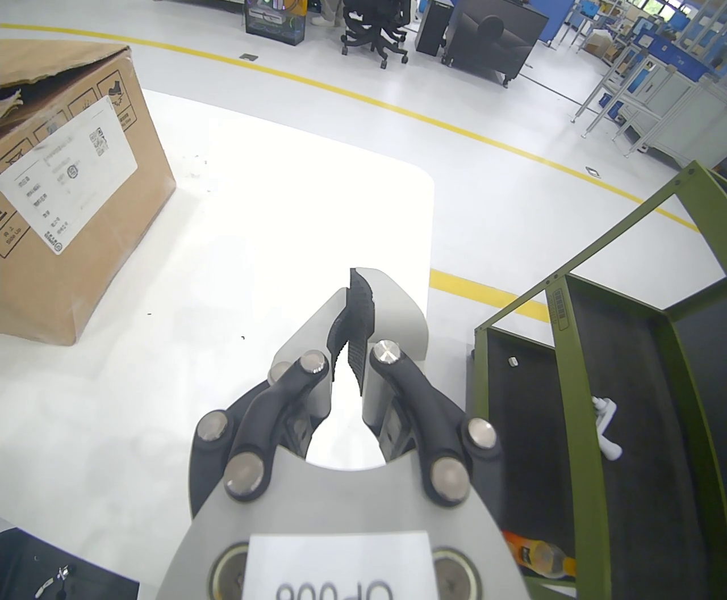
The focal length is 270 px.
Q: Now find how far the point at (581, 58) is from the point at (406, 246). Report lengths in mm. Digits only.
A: 7209
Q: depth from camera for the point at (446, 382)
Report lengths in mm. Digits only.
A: 971
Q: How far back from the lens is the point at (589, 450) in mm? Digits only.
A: 440
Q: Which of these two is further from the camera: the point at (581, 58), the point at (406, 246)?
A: point at (581, 58)
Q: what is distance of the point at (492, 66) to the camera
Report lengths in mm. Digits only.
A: 2604
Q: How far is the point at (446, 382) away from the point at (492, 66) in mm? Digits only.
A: 3271
